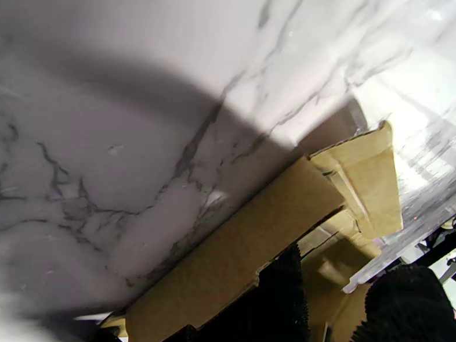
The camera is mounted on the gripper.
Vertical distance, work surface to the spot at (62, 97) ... 0 mm
